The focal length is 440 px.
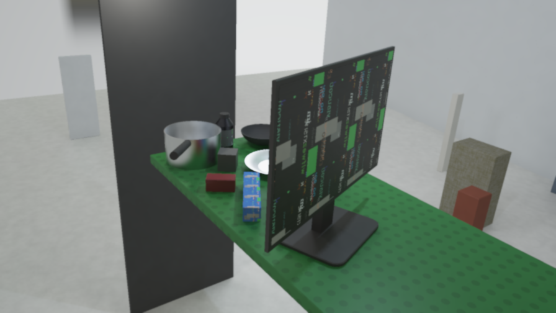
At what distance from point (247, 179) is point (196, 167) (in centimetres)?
20.3

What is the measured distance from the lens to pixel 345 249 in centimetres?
94.1

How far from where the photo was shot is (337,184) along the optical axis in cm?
97.4

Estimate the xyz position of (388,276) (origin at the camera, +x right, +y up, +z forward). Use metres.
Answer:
(0.220, -0.239, 0.880)

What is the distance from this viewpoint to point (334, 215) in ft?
3.520

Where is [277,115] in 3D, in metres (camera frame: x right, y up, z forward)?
(0.000, 0.064, 0.696)

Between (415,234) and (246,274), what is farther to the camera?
(246,274)

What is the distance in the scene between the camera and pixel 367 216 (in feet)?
3.593

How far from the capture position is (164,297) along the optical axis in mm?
2064

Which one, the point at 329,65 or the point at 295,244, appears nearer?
the point at 329,65

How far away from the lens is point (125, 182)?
175.1cm

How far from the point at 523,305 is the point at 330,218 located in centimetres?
41.1

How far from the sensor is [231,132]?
1.426m

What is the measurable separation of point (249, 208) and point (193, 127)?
1.579 ft

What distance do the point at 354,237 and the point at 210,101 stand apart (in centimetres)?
105.7

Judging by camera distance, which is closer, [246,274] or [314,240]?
[314,240]

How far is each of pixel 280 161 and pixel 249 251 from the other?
30.2cm

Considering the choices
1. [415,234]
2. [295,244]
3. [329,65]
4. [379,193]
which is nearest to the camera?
[329,65]

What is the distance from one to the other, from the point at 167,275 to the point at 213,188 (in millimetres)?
1034

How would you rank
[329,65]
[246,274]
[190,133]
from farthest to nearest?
[246,274] → [190,133] → [329,65]

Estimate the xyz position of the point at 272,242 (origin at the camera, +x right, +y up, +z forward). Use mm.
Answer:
(-10, -153, 789)

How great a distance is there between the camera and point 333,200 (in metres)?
1.008

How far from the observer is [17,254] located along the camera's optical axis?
2.368 metres
